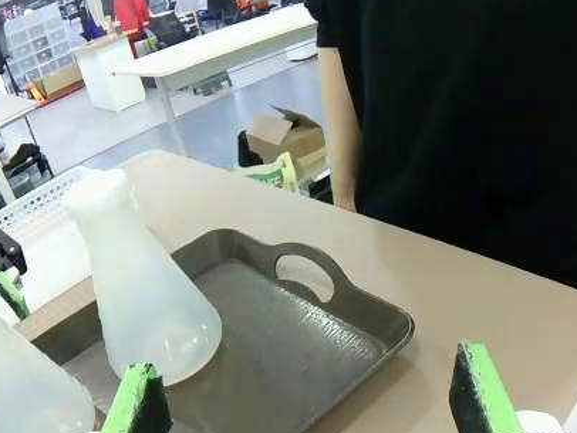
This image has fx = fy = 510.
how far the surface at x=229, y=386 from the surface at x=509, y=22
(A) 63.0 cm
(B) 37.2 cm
B
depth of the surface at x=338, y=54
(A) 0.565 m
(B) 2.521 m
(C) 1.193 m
A
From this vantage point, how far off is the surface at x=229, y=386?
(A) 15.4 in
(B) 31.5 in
A
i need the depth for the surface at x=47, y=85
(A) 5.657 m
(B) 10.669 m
A
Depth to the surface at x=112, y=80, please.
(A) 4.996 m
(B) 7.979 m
A
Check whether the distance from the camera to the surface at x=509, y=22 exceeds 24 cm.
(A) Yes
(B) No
A
